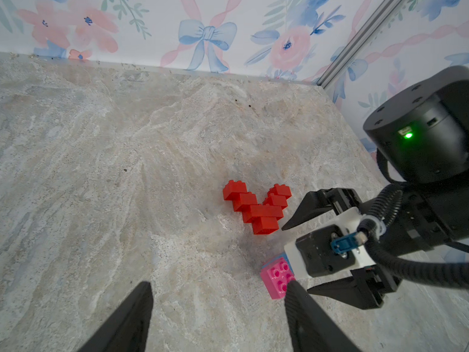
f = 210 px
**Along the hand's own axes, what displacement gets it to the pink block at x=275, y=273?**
right by 6.9 centimeters, down by 12.9 centimeters and forward by 10.9 centimeters

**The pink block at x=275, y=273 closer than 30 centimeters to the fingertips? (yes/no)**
yes

